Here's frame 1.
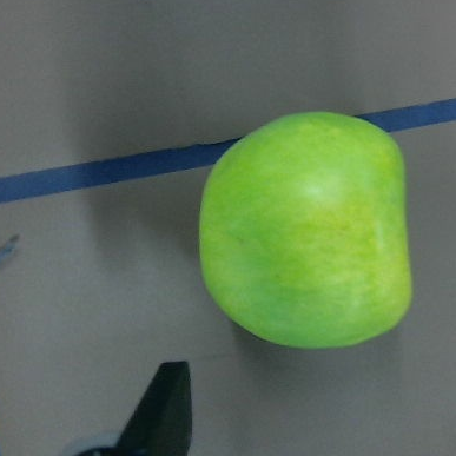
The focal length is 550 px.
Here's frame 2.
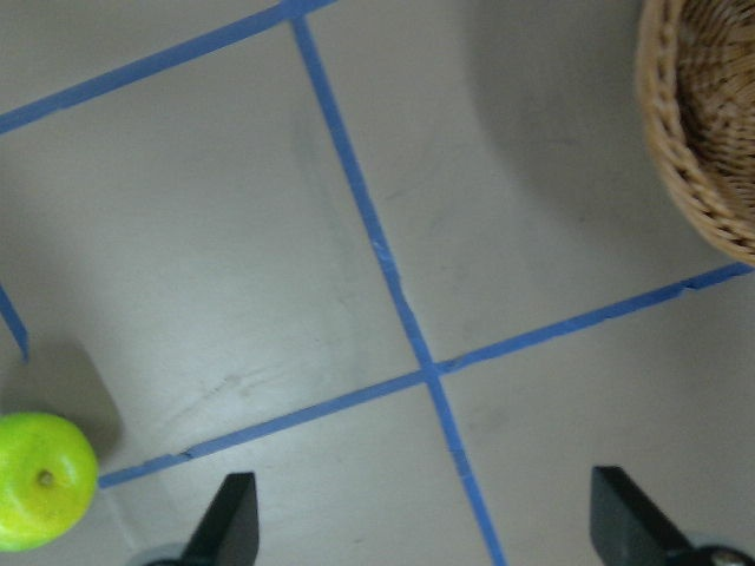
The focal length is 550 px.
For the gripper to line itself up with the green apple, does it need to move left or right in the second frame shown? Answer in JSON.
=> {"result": "left"}
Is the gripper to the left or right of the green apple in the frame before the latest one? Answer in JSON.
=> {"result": "right"}
